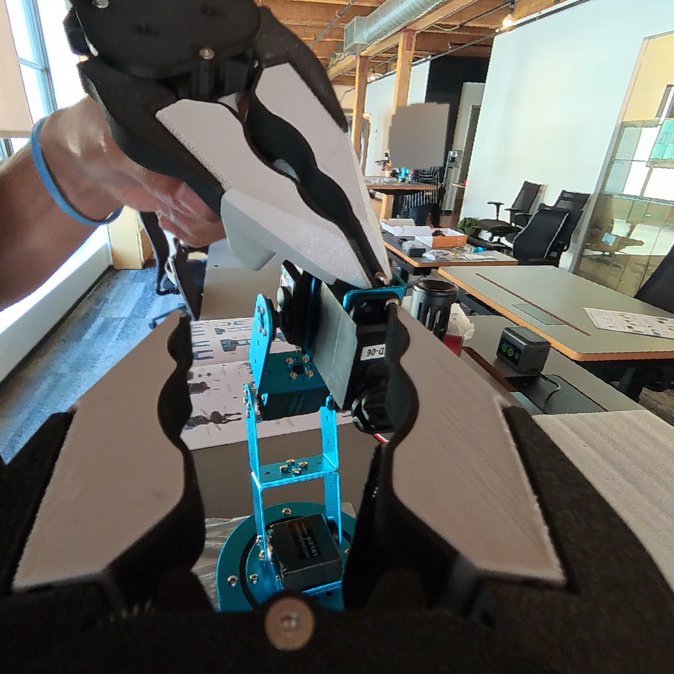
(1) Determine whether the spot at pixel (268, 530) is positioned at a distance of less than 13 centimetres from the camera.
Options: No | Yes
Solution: No
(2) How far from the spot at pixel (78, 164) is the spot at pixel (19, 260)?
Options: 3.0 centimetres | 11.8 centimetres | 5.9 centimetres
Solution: 11.8 centimetres
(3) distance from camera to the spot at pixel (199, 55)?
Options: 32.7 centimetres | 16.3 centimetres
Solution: 16.3 centimetres
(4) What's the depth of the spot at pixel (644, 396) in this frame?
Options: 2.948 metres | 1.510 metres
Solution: 2.948 metres
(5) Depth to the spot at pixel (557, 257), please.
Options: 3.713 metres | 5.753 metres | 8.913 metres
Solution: 3.713 metres
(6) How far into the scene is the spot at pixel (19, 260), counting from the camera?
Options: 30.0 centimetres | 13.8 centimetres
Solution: 30.0 centimetres
